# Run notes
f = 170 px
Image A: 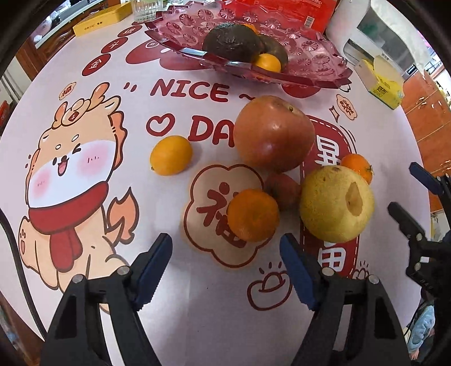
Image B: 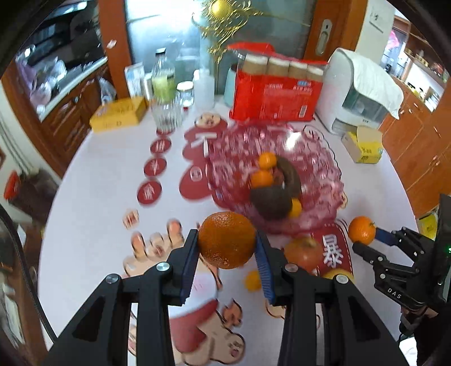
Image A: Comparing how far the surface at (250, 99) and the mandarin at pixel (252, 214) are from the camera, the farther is the surface at (250, 99).
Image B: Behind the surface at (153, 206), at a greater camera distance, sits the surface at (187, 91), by 6.2 inches.
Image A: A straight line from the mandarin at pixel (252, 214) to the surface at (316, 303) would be 2.9 inches long.
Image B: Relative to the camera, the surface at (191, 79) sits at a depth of 19.9 inches.
